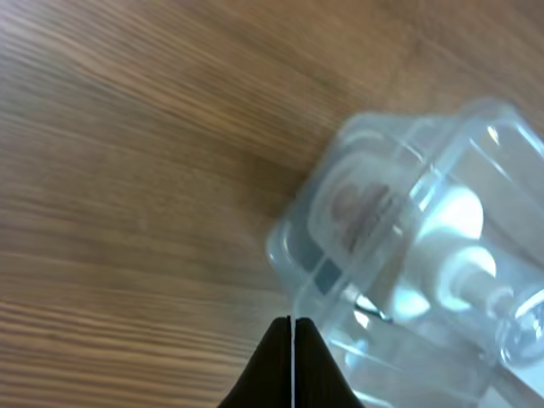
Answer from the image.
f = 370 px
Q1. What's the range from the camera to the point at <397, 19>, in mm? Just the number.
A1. 207

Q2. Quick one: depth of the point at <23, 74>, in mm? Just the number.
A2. 168

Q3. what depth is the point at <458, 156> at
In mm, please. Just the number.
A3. 247

